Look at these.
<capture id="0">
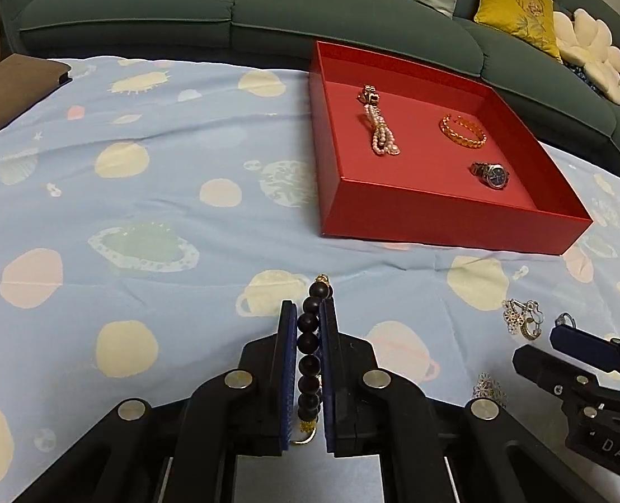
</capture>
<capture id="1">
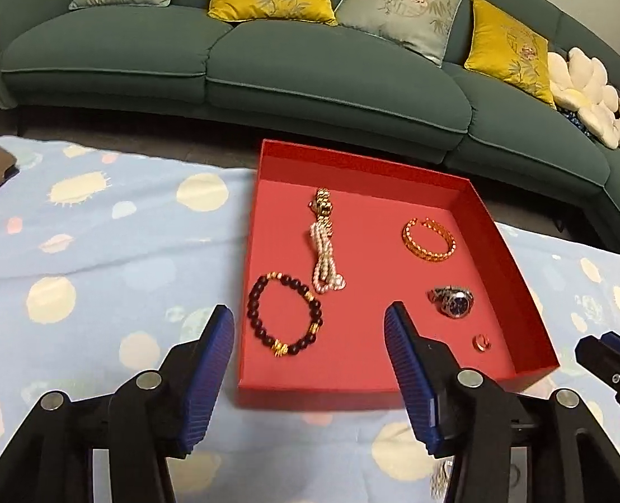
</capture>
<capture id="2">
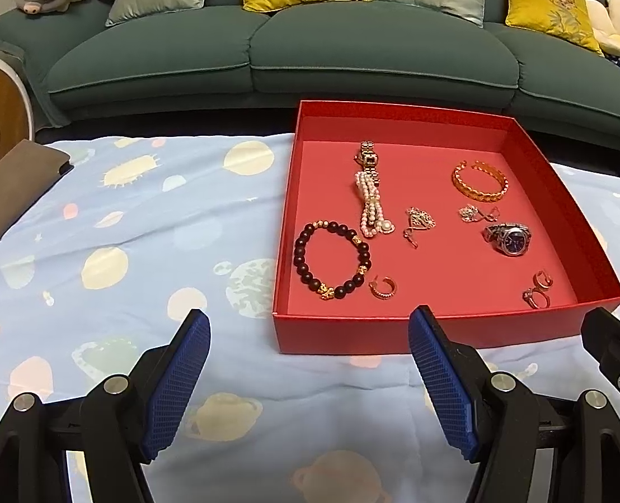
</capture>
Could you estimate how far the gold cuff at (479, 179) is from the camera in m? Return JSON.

{"estimate_m": 0.317}

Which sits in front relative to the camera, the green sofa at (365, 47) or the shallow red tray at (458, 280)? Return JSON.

{"estimate": "shallow red tray"}

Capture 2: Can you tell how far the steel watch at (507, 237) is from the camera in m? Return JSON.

{"estimate_m": 0.249}

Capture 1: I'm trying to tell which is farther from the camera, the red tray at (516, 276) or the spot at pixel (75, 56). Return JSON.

{"estimate": "spot at pixel (75, 56)"}

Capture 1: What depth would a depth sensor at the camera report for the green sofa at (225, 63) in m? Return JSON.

{"estimate_m": 0.715}

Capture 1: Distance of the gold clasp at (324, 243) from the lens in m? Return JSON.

{"estimate_m": 0.294}

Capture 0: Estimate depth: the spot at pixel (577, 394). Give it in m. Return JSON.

{"estimate_m": 0.116}

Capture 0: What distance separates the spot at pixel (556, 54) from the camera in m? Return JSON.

{"estimate_m": 0.951}

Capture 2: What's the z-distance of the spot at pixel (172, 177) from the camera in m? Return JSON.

{"estimate_m": 0.319}

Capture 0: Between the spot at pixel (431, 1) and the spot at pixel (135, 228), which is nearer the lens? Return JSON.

{"estimate": "spot at pixel (135, 228)"}

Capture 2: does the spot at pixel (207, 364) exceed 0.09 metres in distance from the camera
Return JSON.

{"estimate": true}

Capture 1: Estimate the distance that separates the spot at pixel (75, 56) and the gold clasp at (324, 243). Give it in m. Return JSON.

{"estimate_m": 0.867}

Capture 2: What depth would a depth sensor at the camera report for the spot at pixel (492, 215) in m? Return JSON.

{"estimate_m": 0.282}

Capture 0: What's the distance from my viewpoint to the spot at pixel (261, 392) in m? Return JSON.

{"estimate_m": 0.075}

